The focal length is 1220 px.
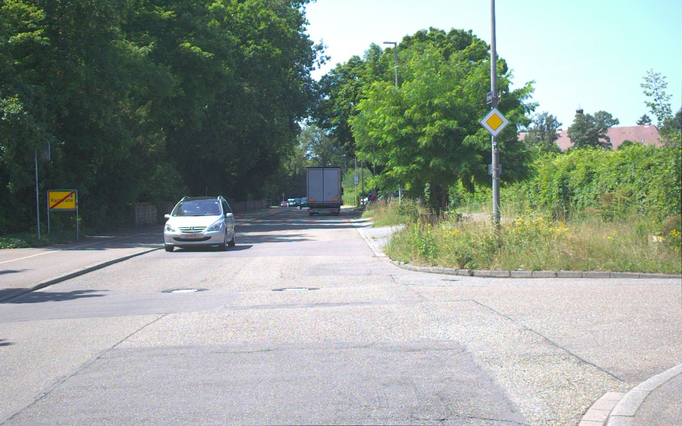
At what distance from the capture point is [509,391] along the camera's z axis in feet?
28.9

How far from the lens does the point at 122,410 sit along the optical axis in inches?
330

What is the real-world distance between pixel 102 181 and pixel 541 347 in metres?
35.1

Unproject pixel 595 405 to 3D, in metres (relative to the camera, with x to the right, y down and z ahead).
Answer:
(1.73, 1.32, 8.21)

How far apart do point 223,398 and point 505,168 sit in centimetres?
3388

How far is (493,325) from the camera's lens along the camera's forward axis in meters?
13.1

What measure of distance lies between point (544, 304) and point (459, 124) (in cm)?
2575

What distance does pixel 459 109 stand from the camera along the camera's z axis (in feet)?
138

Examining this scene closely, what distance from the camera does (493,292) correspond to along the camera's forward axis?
18031 millimetres

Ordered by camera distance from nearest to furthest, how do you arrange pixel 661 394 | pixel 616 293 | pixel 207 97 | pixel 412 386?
pixel 661 394
pixel 412 386
pixel 616 293
pixel 207 97

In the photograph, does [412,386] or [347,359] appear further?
[347,359]

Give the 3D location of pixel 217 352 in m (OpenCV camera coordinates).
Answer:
(-1.13, 1.33, 11.32)

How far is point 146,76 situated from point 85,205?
7.21m

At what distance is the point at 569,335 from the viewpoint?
39.2ft

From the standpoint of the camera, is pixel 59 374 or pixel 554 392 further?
pixel 59 374

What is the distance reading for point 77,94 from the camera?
41257 millimetres

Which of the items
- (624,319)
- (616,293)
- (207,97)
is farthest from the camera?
(207,97)

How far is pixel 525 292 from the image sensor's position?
17.7 m

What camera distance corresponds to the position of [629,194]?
32.9 meters

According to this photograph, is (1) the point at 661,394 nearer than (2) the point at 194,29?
Yes

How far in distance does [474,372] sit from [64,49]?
111ft

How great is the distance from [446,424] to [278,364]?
10.1 ft

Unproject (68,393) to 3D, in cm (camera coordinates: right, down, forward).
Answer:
(-207, 140, 931)
